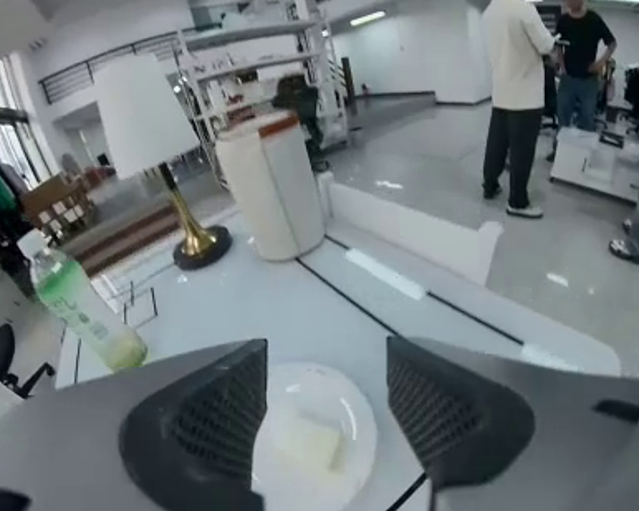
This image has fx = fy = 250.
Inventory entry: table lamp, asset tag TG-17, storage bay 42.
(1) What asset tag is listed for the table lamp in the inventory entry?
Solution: The asset tag listed is TG-17.
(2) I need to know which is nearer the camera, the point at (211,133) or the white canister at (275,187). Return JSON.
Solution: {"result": "white canister at (275,187)"}
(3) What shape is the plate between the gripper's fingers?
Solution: Round
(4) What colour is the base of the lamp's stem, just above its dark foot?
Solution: It is gold.
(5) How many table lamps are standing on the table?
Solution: There is one table lamp.
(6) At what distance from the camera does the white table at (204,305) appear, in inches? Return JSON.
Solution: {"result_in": 15.3}
